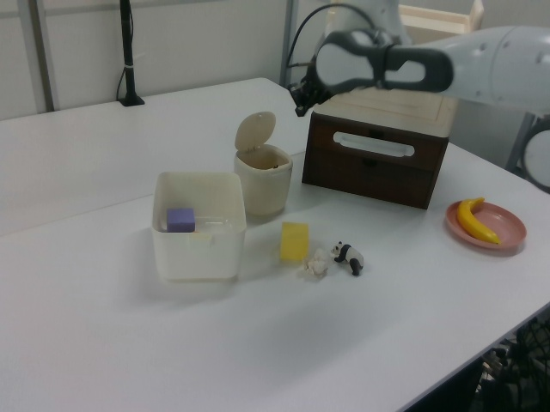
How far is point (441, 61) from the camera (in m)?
0.721
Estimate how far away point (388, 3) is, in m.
0.875
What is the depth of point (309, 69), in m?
1.052
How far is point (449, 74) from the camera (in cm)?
72.5
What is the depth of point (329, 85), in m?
0.877
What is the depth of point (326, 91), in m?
1.101
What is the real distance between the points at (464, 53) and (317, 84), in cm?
38.2
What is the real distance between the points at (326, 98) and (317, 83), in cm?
9.6
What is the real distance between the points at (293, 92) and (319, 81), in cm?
6.1
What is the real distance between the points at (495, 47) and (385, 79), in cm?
16.1
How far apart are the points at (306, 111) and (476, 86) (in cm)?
49.5
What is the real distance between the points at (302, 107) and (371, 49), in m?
0.366
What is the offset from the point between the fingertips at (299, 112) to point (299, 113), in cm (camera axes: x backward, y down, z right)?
1.4, 0.4, -0.1
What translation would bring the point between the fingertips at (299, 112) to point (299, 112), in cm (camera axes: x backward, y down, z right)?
1.6, 0.3, -0.1
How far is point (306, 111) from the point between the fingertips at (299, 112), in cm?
2.4
